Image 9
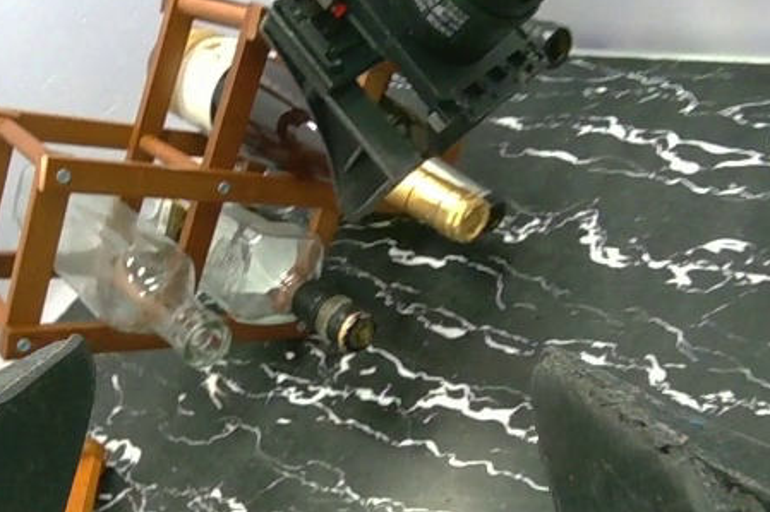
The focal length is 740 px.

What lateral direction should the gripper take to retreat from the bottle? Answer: right
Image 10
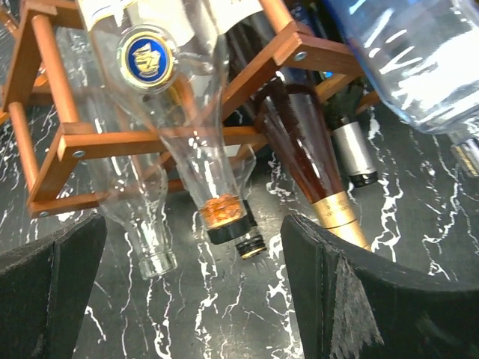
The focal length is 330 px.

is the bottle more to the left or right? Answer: right
